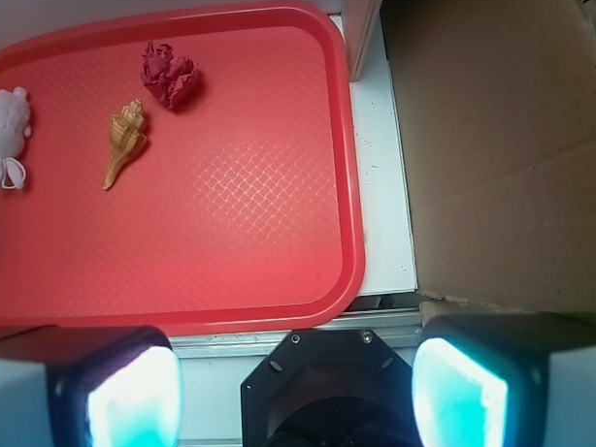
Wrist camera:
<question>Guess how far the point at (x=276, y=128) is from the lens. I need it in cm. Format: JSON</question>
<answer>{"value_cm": 30.0}</answer>
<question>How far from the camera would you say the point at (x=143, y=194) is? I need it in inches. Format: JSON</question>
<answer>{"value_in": 11.4}</answer>
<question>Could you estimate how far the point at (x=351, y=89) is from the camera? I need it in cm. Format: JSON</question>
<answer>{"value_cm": 31.0}</answer>
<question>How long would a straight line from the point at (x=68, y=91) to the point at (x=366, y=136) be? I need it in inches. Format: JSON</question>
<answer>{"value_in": 11.8}</answer>
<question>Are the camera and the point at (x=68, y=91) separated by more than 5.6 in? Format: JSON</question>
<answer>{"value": true}</answer>
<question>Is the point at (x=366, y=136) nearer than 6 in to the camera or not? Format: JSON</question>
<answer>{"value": false}</answer>
